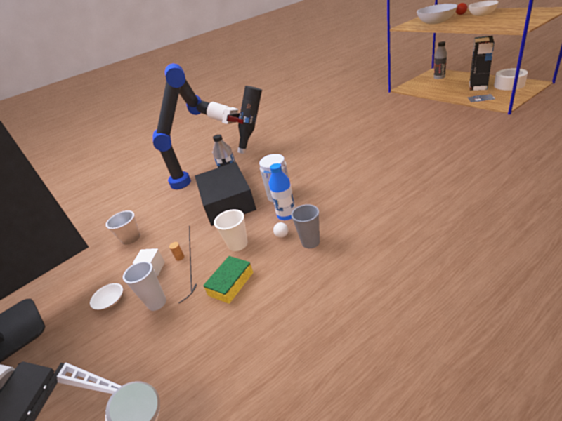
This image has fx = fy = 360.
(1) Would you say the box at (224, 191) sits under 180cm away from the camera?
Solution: Yes
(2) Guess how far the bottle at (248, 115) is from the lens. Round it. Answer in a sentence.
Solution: In camera coordinates, the bottle at (248, 115) has a depth of 122cm.
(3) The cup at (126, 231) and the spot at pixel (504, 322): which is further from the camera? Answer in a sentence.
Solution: Seen from the camera, of the cup at (126, 231) and the spot at pixel (504, 322) the further one is the cup at (126, 231).
